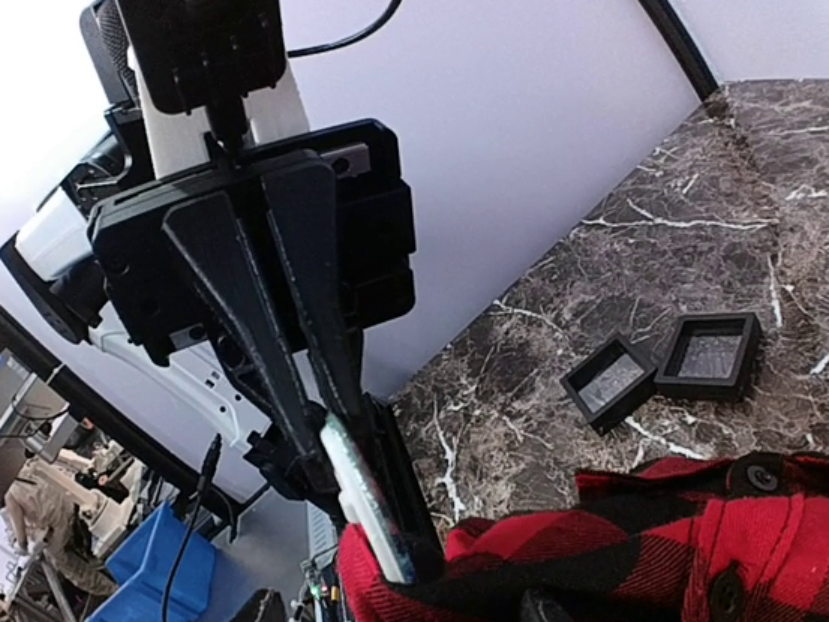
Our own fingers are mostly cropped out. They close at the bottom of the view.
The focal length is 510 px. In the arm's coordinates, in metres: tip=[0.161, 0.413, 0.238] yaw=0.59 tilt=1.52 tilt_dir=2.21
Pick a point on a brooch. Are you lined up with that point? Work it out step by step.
Brooch: pixel (371, 504)
Where the gripper would land if it went straight down: (403, 614)
Offset right in the picture ~ 0.012 m, ignoring height (the point only appears left of the landing spot because of the viewpoint)
Offset up in the picture ~ 0.007 m
Picture right, in the arm's axes = (cos(yaw), sin(yaw)) = (cos(0.59), sin(0.59)) = (0.831, 0.556)
Picture up, in the arm's axes = (-sin(yaw), cos(yaw)) = (-0.556, 0.831)
Move = offset right * picture right + offset up * picture up = 0.012 * (0.831, 0.556) + 0.007 * (-0.556, 0.831) = (0.006, 0.012) m
New position = tip + move = (0.161, 0.413) + (0.006, 0.012) = (0.167, 0.425) m
Length of the move = sqrt(0.006**2 + 0.012**2) = 0.013 m
Lined up (within 0.02 m)? 0.013 < 0.02, so yes
